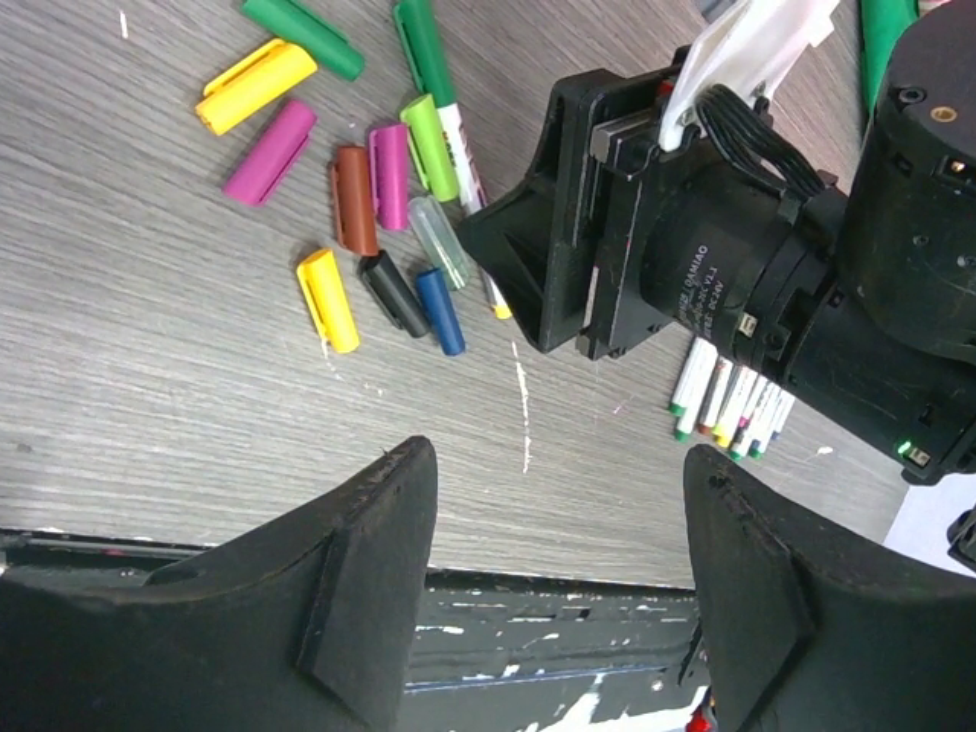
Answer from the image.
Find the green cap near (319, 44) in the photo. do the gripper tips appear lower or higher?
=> Lower.
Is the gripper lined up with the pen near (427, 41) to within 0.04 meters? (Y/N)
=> N.
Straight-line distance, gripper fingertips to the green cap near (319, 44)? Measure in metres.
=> 0.173
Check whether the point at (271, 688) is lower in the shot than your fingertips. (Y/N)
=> Y.
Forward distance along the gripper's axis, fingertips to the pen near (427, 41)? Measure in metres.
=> 0.173
